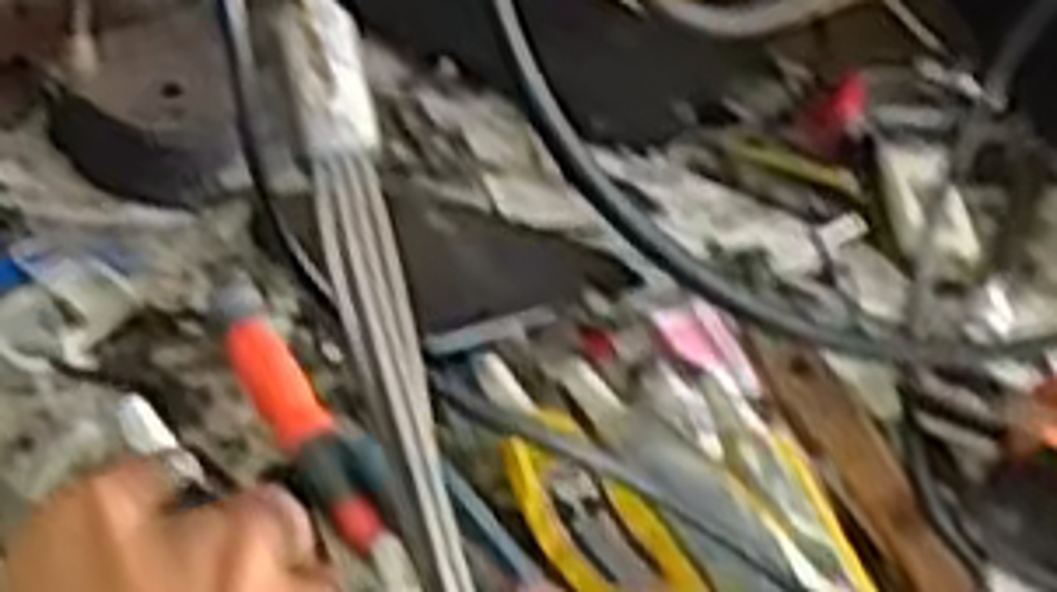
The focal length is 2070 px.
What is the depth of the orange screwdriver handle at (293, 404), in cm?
47.8
